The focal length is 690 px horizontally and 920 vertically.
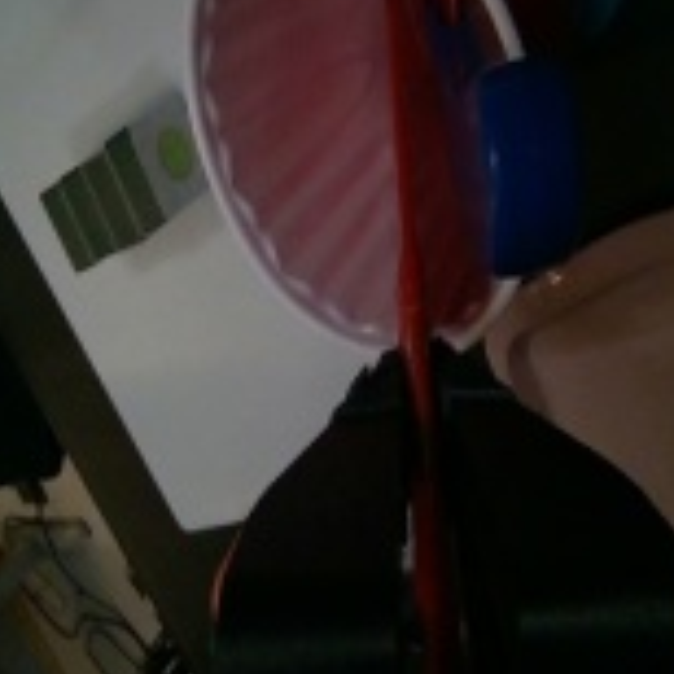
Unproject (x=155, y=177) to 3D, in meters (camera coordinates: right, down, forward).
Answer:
(-0.092, -0.061, 0.354)

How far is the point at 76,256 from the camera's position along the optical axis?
387 mm

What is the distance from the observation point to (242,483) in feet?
1.50

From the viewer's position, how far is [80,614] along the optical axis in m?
2.48

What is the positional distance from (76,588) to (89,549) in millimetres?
235

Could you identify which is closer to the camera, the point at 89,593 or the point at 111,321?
the point at 111,321

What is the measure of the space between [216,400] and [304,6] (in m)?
0.26

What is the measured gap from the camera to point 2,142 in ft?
1.47

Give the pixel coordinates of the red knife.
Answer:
(413, 229)

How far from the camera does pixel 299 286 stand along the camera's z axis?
21.5 centimetres

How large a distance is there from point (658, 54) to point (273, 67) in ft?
0.43

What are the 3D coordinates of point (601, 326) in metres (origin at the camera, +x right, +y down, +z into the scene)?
(0.109, -0.003, 0.275)

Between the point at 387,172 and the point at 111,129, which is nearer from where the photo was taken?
the point at 387,172

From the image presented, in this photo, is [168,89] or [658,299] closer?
[658,299]

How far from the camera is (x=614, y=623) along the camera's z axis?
2.58 inches

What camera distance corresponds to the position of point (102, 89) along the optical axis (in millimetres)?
380

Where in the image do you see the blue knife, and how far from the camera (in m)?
(509, 142), 0.104 m

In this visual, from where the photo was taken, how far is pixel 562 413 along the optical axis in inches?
11.91

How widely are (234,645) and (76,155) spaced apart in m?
0.39
